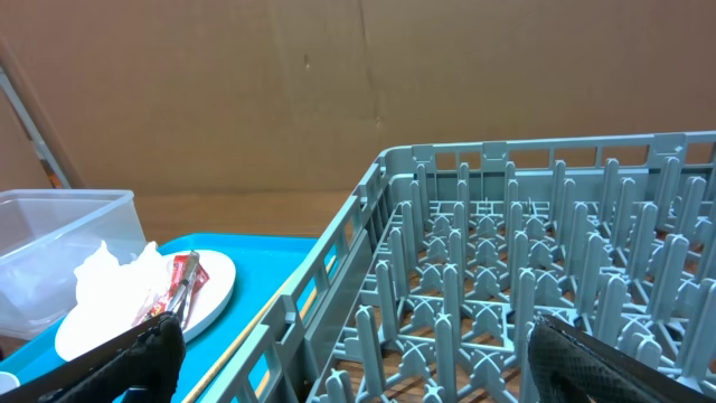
Depth ordering question: the point at (264, 41) in front of the point at (88, 170) relative to the camera? True or false? True.
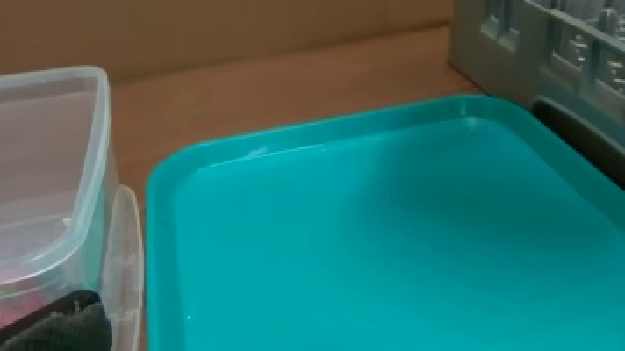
Depth ordering question: the point at (299, 330) in front of the point at (373, 60) relative to the camera? True or false? True.
